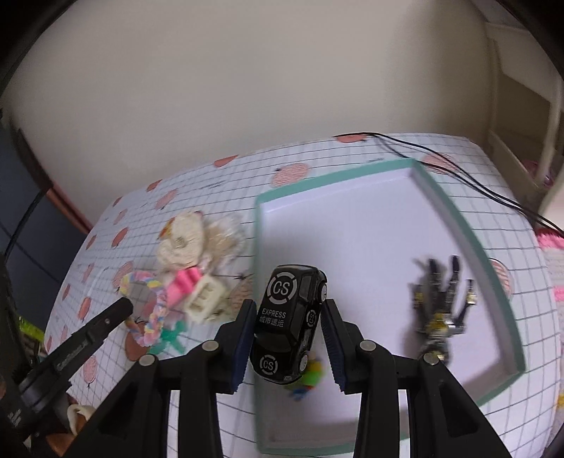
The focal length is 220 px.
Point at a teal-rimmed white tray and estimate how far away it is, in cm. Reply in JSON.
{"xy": [454, 218], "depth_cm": 18.2}
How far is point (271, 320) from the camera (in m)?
0.106
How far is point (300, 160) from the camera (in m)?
0.367
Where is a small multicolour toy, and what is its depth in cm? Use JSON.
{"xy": [310, 373], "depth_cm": 13.5}
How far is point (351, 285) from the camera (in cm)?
20.0
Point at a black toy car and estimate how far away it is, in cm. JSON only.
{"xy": [287, 321], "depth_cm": 10.3}
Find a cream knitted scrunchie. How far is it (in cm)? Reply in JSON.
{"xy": [187, 240], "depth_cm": 24.9}
